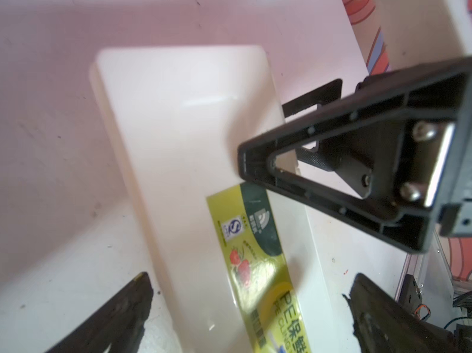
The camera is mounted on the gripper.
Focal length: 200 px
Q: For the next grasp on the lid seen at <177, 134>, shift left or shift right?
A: Left.
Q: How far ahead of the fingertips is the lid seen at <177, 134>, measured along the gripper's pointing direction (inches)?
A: About 0.6 inches.
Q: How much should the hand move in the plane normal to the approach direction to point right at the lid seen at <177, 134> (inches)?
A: Left 1.1 inches, up 2.5 inches.
